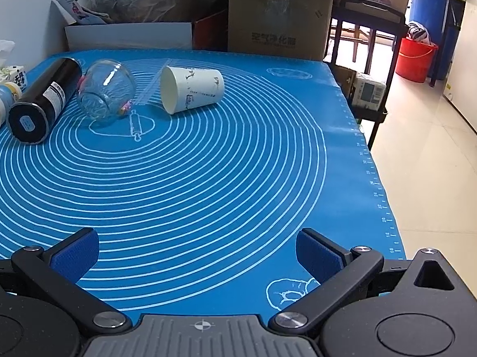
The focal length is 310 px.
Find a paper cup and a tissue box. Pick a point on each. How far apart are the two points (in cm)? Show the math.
Paper cup: at (186, 88), depth ≈ 40.1 cm
Tissue box: at (12, 73), depth ≈ 48.3 cm
Gap across the image ≈ 34.4 cm
Depth gap = 48.3 - 40.1 = 8.2 cm
Straight-line distance = √(gap across the image² + depth gap²) = √(34.4² + 8.2²) = 35.4 cm
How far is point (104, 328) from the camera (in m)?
0.054
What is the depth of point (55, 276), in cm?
7.2
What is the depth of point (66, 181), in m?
0.320
